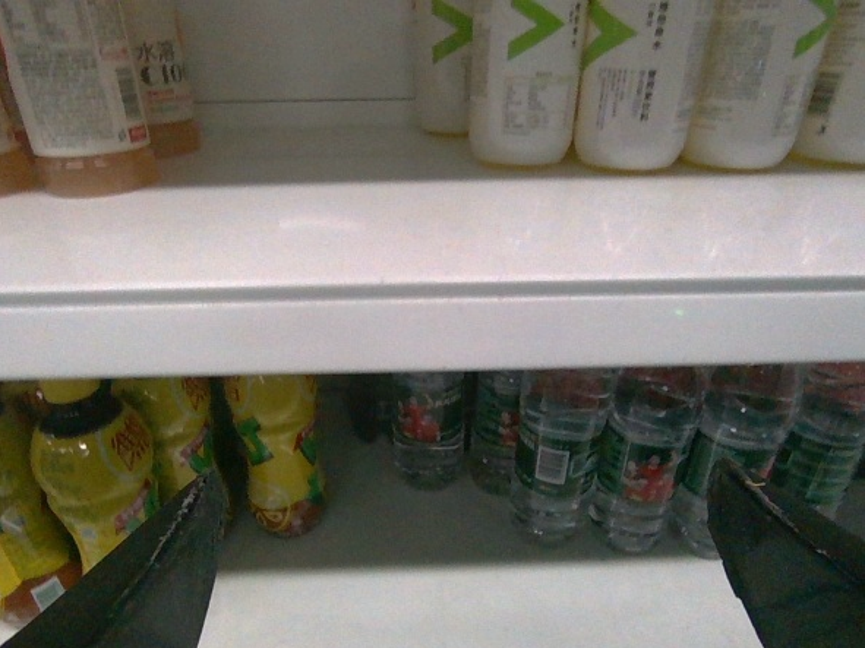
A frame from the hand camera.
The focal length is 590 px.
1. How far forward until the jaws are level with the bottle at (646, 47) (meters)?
0.274 meters
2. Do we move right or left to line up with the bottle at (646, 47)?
Right
